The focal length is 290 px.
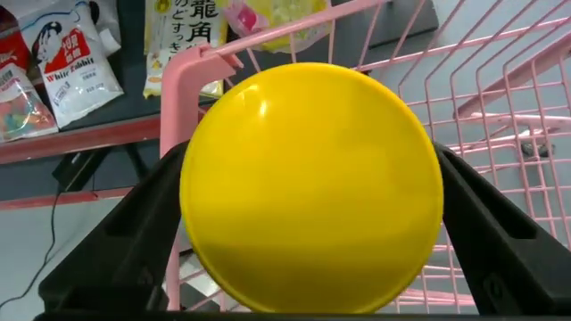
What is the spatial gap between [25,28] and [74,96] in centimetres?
14.3

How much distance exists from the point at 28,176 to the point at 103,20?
2.726 feet

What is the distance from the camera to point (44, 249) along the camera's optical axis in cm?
111.6

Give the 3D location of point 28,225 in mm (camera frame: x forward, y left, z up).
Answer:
(1132, 992, -223)

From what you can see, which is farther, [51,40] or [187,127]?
[51,40]

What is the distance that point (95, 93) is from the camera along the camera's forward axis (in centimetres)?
47.2

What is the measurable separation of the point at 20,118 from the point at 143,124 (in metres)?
0.229

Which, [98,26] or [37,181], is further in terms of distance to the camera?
[37,181]

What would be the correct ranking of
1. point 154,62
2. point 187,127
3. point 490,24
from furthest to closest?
point 490,24 → point 154,62 → point 187,127

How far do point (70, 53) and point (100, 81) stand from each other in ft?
0.212

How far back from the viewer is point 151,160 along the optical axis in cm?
93.2

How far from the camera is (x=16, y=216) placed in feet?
3.767

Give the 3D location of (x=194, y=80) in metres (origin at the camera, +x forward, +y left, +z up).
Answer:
(0.215, 0.067, 0.063)

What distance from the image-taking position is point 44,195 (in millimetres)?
986

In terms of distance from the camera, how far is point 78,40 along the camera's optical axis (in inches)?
17.93

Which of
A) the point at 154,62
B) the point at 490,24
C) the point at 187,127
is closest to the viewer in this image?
the point at 187,127

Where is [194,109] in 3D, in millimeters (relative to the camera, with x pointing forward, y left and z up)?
(220, 70, 43)

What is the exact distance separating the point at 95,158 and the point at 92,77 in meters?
0.592

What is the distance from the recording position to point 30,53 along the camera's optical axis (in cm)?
49.0

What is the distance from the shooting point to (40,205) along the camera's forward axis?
1030 mm

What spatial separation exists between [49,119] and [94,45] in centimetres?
15.9

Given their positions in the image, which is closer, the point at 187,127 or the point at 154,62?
the point at 187,127

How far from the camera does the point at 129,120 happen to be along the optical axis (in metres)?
0.474
